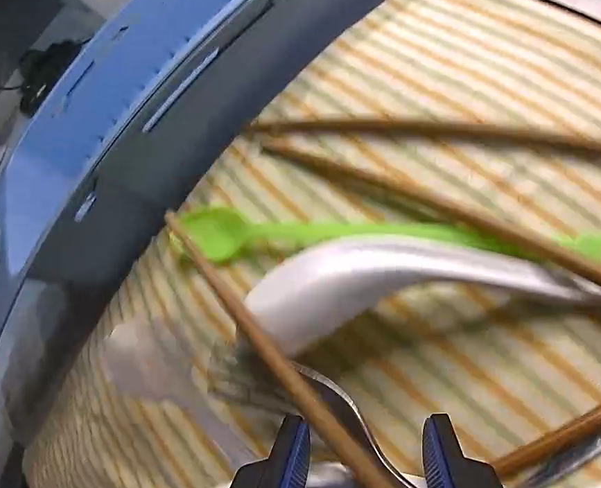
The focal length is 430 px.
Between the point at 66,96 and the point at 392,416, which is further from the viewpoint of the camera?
the point at 66,96

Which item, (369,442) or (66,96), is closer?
(369,442)

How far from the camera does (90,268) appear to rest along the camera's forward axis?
21.4 centimetres

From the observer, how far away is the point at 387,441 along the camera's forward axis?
0.402ft

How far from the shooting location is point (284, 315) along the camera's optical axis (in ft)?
0.424

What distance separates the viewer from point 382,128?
0.168 meters

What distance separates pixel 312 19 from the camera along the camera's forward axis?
7.77 inches

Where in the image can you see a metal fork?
(355, 418)

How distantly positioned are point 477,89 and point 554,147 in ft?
0.132

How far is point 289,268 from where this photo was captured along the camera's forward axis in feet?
0.436

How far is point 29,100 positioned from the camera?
53.2 centimetres

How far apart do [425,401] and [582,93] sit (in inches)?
5.12

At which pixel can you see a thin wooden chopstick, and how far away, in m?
(281, 365), 0.121 m

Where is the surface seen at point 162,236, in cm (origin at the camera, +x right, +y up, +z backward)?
(-7.1, 0.6, -21.5)

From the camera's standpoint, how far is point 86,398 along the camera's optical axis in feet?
0.655

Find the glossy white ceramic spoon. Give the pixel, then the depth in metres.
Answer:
(334, 287), 0.122 metres

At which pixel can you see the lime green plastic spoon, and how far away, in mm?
[223, 242], 181 mm

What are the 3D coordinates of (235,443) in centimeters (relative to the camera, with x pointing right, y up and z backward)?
(-2.6, -7.3, -14.7)

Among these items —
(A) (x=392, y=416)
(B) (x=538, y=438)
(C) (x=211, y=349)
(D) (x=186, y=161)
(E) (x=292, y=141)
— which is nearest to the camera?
(B) (x=538, y=438)

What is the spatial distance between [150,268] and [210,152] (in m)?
0.065

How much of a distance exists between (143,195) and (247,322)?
0.357ft
